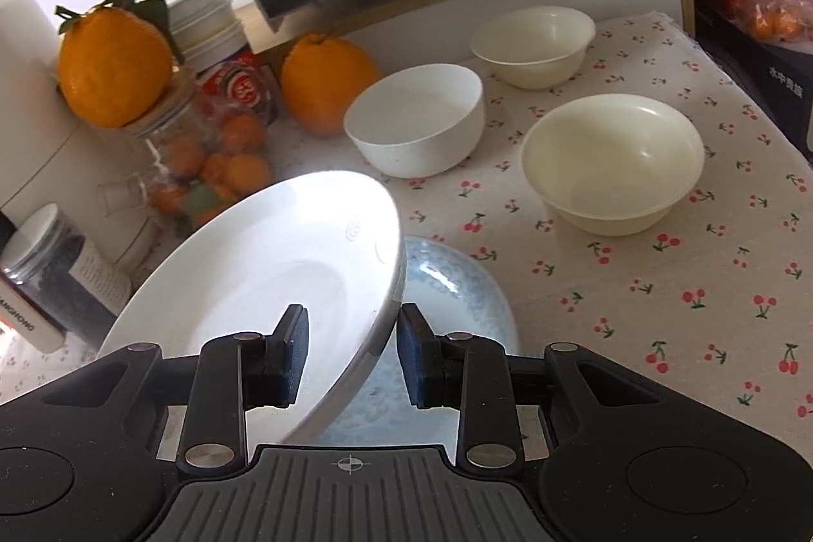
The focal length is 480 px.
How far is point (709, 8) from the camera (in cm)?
53.3
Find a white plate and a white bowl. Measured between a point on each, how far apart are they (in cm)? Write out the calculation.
White plate: pixel (278, 270), depth ≈ 20.7 cm
White bowl: pixel (414, 121), depth ≈ 40.0 cm
Difference across the image ≈ 12.8 cm
Depth difference = 40.0 - 20.7 = 19.3 cm
Straight-line distance = √(difference across the image² + depth difference²) = √(12.8² + 19.3²) = 23.2 cm
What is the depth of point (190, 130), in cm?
38.6
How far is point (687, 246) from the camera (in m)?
0.227
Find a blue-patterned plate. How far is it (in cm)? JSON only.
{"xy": [454, 302], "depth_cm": 24.7}
